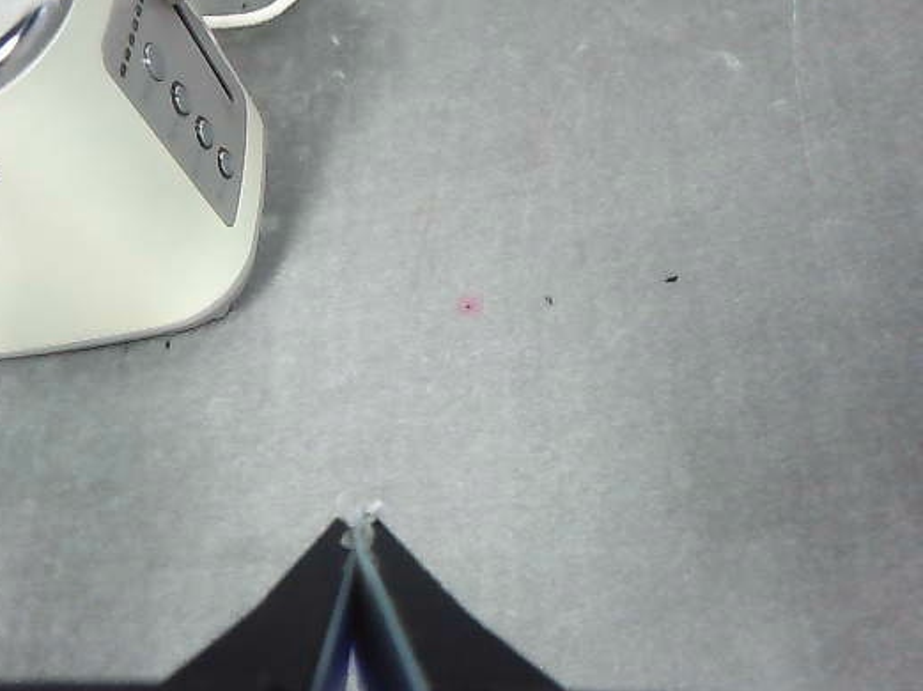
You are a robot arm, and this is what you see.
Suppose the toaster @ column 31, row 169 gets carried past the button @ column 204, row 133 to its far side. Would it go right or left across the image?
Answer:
Right
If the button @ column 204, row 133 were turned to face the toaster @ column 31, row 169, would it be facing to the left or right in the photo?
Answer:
Left
